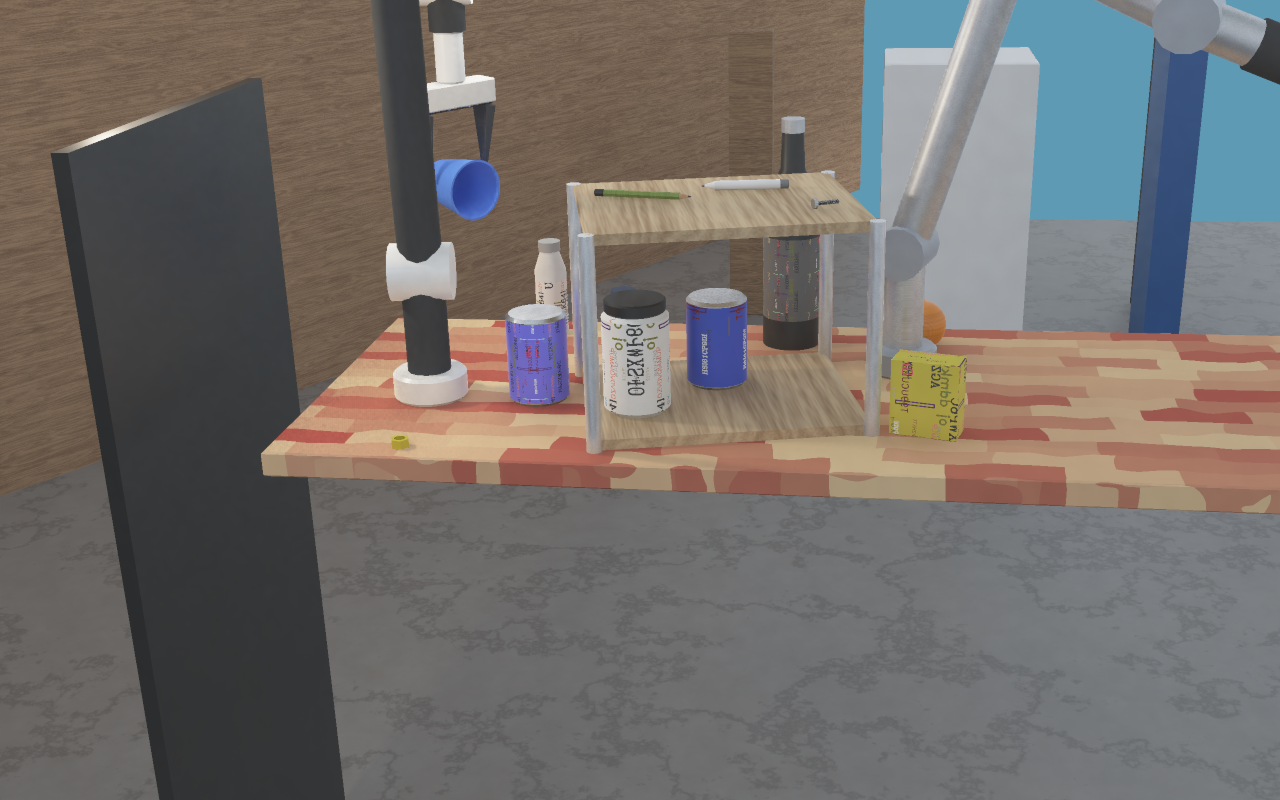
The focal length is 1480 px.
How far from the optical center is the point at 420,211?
1.729 metres

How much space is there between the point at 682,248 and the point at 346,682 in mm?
3255

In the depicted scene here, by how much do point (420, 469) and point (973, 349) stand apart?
759 millimetres

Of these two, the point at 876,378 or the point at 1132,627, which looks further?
the point at 1132,627

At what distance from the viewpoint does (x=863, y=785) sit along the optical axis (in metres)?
2.534

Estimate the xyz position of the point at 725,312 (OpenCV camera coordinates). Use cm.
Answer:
(10.2, -10.4, 176.0)

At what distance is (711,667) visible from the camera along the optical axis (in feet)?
9.548

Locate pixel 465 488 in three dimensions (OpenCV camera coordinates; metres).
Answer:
(-0.443, 0.224, 3.757)

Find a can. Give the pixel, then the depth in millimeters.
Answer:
[716,338], 1770 millimeters

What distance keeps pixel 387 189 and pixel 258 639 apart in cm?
268.1

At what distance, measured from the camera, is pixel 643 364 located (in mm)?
1689

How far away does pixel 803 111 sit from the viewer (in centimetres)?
632.4

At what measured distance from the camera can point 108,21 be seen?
12.324 feet

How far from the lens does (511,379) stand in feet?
5.902

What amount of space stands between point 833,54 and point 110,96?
349.0 cm

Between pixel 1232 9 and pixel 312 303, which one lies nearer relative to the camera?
pixel 1232 9

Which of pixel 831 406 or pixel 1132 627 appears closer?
pixel 831 406

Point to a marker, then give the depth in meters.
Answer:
(748, 184), 1.751 meters

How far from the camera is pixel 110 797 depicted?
2562 millimetres
